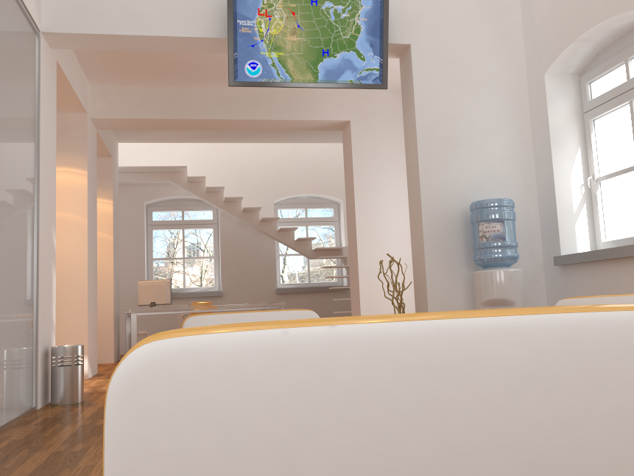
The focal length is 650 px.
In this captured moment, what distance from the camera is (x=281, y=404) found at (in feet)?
2.84

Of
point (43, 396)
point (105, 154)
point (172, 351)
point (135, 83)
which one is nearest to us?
point (172, 351)

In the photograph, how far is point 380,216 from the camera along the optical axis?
8.21 meters

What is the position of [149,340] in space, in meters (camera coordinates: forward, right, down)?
(0.87, -0.22, 0.13)

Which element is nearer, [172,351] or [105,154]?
[172,351]

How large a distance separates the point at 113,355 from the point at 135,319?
0.72 meters

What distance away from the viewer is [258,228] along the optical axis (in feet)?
36.8

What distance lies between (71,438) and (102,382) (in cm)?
310

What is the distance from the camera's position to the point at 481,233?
5430 mm

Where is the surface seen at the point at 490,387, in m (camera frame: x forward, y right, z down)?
(0.90, 0.24, 0.21)

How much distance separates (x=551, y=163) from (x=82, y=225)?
16.4ft

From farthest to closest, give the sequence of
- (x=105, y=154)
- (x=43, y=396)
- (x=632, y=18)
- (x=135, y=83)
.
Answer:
(x=105, y=154), (x=135, y=83), (x=43, y=396), (x=632, y=18)

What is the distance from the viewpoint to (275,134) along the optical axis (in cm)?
1033

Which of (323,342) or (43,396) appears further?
(43,396)

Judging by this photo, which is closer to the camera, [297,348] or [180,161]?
[297,348]

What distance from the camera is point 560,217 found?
561 centimetres

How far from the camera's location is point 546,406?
91 cm

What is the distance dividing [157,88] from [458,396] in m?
7.58

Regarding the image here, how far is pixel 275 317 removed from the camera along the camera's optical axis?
429cm

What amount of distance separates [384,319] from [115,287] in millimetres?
9414

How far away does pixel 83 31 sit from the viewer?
5379 mm

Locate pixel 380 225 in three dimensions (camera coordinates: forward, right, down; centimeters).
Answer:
(819, 80, -15)

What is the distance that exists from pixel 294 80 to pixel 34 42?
210 centimetres
